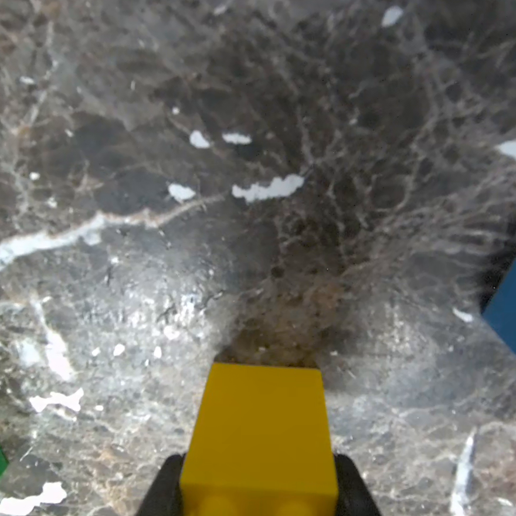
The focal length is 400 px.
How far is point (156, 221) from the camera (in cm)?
10.4
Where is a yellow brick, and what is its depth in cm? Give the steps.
Pixel: (257, 473)
Endpoints: (182, 474), (335, 474)
Apparent size = 335 - 182 = 153 px
True size ≈ 3.1 cm
Distance from the camera = focal length * true size / apparent size = 400 * 3.1 / 153 = 8.1 cm
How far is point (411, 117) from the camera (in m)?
0.091
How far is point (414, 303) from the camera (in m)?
0.105
